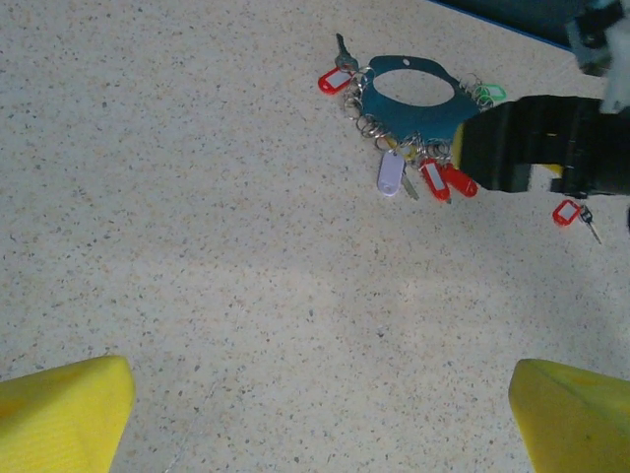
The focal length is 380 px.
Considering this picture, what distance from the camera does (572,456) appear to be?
0.238ft

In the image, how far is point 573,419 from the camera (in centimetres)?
7.2

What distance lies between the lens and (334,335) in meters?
0.310

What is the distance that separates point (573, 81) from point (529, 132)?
1.406 ft

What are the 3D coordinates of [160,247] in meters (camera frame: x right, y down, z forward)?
(-0.115, 0.009, 0.284)

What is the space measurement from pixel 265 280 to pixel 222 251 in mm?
40

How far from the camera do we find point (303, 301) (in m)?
0.310

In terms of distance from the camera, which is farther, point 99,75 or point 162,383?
point 99,75

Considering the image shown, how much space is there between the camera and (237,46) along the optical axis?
0.365 metres

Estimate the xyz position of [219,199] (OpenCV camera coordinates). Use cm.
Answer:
(-7.8, -3.0, 31.1)

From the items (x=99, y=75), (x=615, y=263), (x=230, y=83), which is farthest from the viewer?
(x=615, y=263)

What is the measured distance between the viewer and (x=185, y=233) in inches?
11.58

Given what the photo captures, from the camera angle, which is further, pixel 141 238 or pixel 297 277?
pixel 297 277

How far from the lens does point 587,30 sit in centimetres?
24.4

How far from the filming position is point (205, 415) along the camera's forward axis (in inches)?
10.26

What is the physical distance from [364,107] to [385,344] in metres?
0.233

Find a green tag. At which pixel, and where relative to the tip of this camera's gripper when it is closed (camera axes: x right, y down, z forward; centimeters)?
(487, 94), offset (21.3, -21.0, 37.8)

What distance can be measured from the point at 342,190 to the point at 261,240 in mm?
93
